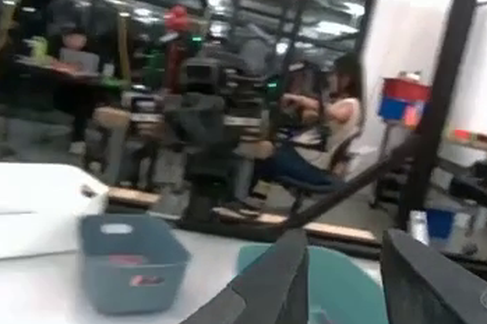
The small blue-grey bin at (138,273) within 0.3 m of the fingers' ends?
No.

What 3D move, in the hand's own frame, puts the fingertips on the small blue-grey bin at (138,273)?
Left: 0.186 m, then down: 0.208 m, then forward: 0.317 m.

